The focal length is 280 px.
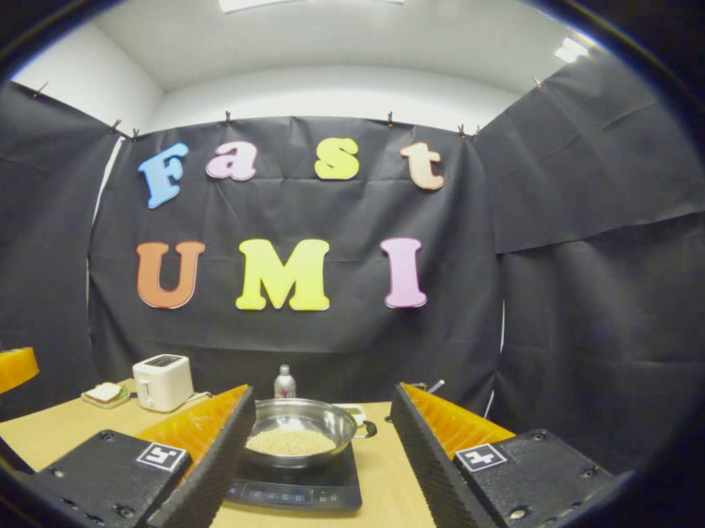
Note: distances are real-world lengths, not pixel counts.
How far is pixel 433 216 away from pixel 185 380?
1238 millimetres

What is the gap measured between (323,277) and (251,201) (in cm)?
49.1

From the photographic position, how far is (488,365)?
1.005m

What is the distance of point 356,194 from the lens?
1196 mm

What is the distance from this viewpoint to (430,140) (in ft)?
4.302

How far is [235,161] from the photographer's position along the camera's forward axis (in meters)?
1.122

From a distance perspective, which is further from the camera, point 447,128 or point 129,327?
point 447,128

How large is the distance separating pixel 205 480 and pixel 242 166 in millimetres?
1309

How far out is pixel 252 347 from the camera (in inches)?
37.56

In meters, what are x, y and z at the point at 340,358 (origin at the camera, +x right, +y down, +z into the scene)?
(-0.040, 0.415, 0.995)

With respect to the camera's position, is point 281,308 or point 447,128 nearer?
point 281,308

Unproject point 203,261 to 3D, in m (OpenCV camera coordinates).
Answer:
(-0.596, -0.024, 0.985)

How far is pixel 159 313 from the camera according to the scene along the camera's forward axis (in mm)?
892

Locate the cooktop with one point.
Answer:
(295, 487)

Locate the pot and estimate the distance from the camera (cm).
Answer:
[300, 431], 48.8 cm

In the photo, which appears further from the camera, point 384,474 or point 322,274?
point 322,274

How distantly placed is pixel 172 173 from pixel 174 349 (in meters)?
0.944

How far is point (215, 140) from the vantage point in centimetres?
114.7

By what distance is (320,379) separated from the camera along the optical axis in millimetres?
969
